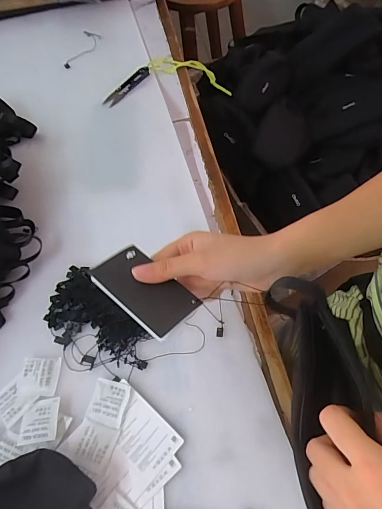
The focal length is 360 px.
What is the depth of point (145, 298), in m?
0.307
